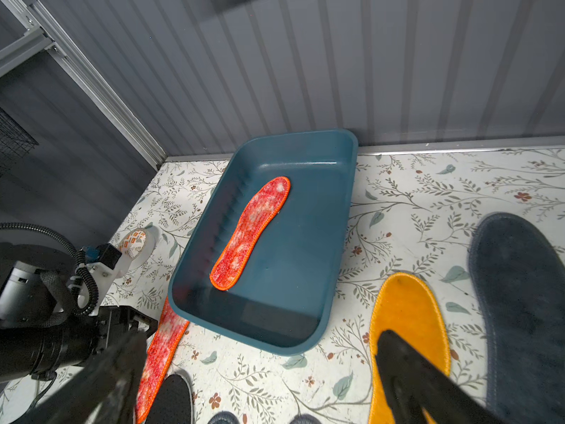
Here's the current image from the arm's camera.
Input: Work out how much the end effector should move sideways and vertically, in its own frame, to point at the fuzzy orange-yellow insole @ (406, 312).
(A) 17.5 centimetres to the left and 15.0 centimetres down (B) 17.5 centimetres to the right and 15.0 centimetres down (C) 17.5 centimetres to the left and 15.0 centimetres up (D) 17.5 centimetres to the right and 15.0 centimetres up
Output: B
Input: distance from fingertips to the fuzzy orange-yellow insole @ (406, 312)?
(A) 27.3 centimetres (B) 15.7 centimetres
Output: A
